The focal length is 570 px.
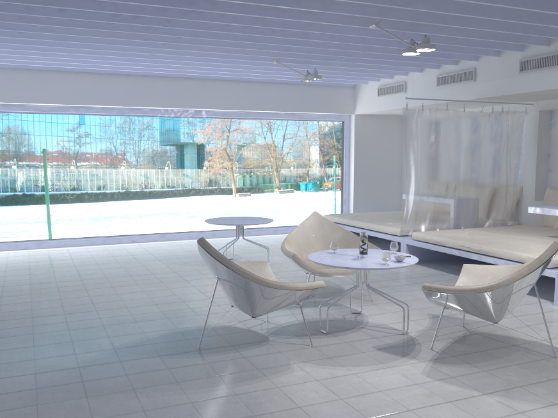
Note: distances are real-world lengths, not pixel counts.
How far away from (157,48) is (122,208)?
443 centimetres

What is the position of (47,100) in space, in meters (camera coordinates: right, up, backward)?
(-3.15, 1.48, -7.69)

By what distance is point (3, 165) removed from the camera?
29.9ft

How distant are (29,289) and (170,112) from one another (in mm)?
3845

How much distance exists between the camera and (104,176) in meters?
9.79

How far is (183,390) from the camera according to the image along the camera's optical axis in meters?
3.13

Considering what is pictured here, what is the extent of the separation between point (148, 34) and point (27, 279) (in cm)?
285

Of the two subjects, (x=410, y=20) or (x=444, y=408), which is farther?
(x=410, y=20)

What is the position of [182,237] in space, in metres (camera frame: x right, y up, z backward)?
(-1.50, -0.44, -8.77)

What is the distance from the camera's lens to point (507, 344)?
3929mm

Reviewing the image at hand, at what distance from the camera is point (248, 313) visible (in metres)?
3.81

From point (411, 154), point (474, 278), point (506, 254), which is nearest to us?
point (474, 278)

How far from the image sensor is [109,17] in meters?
4.93

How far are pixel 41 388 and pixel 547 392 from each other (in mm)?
2811

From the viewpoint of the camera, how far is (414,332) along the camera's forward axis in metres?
4.20

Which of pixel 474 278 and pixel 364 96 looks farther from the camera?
pixel 364 96

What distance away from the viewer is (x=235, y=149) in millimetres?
10738

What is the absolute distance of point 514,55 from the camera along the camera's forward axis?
655 centimetres

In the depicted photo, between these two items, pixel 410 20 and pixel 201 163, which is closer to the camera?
pixel 410 20

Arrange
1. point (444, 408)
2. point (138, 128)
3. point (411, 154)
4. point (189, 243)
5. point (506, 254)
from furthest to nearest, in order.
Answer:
point (138, 128) > point (189, 243) > point (411, 154) > point (506, 254) > point (444, 408)

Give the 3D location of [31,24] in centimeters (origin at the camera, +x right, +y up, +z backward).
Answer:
(-219, 163, -502)

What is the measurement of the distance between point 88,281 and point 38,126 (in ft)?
14.7

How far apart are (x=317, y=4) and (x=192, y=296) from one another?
2.77 m
